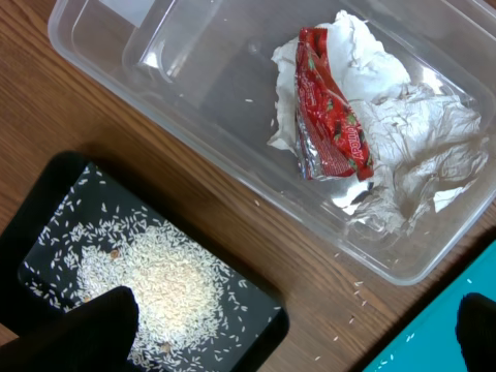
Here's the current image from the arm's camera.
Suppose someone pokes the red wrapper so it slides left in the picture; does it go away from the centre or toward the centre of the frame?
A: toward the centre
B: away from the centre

A

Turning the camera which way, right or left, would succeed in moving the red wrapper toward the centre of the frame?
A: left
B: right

B

